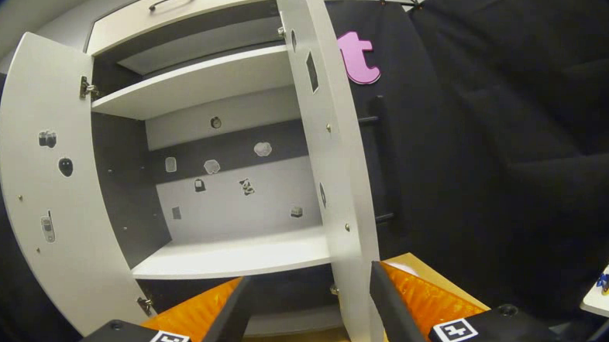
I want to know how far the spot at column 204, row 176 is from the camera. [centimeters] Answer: 76.3cm
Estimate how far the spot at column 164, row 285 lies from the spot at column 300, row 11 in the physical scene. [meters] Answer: 0.805m
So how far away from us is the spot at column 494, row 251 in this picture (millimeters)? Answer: 812mm
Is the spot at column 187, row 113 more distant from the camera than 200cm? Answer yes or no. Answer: no
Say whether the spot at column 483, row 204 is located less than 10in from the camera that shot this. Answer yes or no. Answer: no
